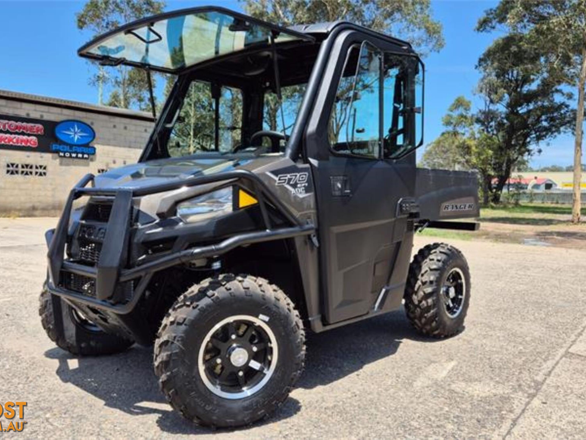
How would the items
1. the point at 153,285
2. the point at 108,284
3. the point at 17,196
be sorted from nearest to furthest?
the point at 108,284 < the point at 153,285 < the point at 17,196

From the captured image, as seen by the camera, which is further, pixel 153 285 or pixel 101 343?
pixel 101 343

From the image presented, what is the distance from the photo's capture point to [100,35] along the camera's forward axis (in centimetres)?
350

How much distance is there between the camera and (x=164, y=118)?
4222 mm

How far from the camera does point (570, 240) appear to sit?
16.0 m

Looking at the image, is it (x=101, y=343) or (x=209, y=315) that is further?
(x=101, y=343)

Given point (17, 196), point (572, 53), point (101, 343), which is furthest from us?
point (572, 53)

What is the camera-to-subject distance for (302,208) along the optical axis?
3.19 meters

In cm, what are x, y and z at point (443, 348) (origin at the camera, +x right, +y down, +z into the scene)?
(128, 109, 444)

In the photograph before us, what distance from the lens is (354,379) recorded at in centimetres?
363

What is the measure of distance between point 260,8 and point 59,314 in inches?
1034

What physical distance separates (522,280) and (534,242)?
7712 mm

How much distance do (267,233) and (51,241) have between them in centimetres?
146

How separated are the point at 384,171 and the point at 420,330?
1.58 metres

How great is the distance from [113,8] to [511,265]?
3012 centimetres

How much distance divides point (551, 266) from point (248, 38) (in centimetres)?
850

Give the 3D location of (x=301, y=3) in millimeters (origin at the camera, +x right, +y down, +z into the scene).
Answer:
(399, -11299, 26712)

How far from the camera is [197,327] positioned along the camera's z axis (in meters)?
2.63

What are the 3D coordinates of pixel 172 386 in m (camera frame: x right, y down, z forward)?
(-0.62, 0.85, 2.57)

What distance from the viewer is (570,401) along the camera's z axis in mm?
3388

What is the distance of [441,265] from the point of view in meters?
4.58

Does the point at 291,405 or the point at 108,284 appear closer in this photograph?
the point at 108,284

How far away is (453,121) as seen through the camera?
39.3 m
